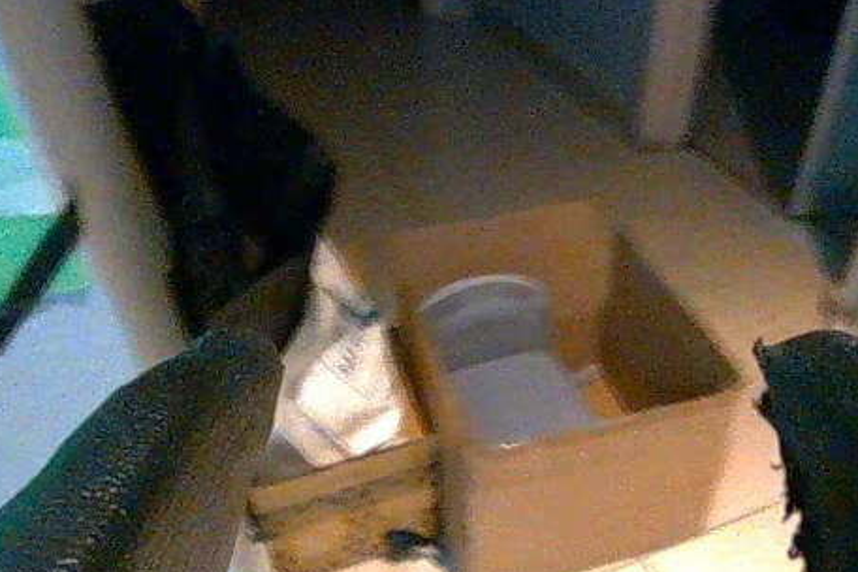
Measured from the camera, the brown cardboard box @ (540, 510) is 79 cm away.
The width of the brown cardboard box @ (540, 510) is 31 cm.
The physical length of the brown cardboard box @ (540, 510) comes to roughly 44 cm.
